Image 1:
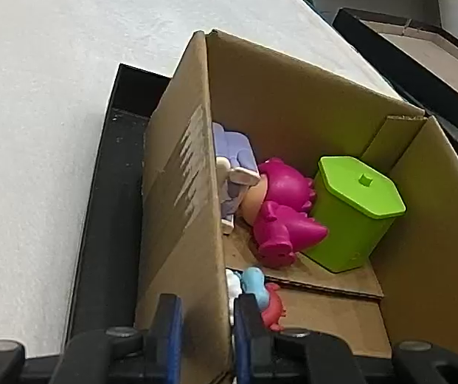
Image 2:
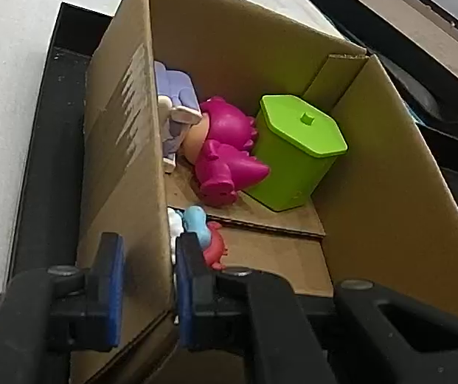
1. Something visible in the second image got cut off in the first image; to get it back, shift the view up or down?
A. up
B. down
B
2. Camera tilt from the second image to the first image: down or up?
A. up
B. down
A
